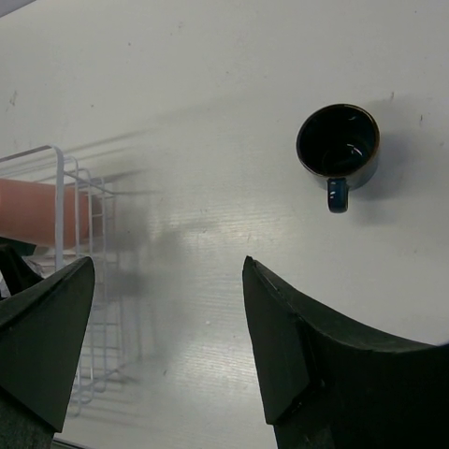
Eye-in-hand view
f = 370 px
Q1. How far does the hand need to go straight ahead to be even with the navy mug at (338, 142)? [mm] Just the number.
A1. 206

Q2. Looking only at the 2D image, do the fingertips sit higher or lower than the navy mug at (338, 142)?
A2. lower

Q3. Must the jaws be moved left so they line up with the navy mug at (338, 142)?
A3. no

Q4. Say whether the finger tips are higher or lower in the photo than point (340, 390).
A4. higher

